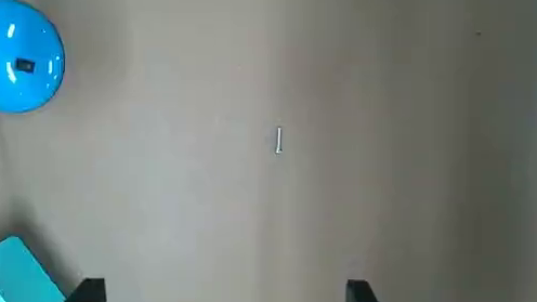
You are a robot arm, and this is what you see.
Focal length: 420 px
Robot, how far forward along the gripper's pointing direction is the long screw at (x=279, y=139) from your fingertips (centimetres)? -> 40.4 centimetres
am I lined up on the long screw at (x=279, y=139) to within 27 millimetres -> No
